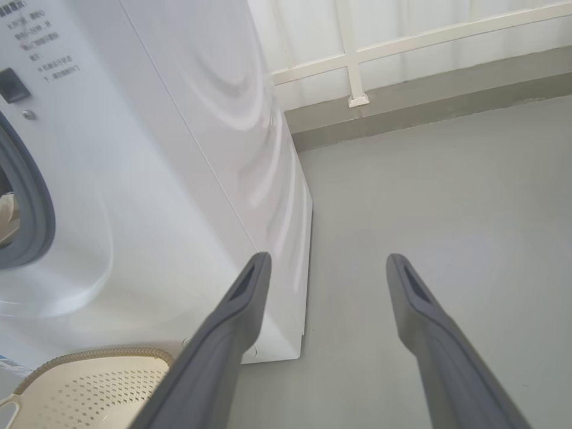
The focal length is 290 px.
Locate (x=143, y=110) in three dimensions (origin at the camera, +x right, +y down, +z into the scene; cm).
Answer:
(-10.6, -7.8, 23.7)

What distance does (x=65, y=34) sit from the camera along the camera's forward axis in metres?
0.202

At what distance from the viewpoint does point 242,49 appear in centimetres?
48.2

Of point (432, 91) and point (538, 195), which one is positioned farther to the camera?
point (432, 91)

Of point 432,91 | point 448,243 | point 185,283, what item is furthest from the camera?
point 432,91

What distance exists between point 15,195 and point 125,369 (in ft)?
0.991

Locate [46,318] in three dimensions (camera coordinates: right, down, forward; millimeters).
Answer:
(-338, 147, 430)

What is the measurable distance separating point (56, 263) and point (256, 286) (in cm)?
40.1

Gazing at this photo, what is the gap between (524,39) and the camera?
3.326 ft

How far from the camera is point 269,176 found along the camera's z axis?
1.625 ft

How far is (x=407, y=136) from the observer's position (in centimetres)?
97.0

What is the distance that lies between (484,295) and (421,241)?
0.171 meters

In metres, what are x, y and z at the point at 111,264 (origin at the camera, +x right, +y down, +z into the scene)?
(-0.194, 0.056, 0.341)

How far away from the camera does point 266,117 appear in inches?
21.28

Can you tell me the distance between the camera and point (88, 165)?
263 mm

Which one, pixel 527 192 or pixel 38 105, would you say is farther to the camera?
pixel 527 192

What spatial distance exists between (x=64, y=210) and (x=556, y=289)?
688mm

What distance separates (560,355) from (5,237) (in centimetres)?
77.5

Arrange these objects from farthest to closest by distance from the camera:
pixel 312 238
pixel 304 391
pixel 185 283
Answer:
pixel 312 238 > pixel 304 391 > pixel 185 283

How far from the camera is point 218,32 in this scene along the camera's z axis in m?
0.404

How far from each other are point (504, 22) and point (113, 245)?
1258 mm

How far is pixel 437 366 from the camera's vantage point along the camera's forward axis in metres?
0.063

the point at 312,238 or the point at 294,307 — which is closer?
the point at 294,307
